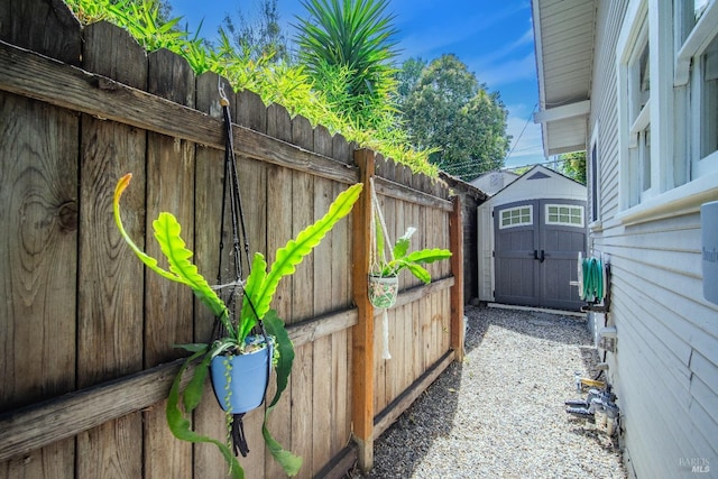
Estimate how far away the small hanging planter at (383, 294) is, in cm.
185.1
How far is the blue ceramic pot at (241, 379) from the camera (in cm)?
93.8
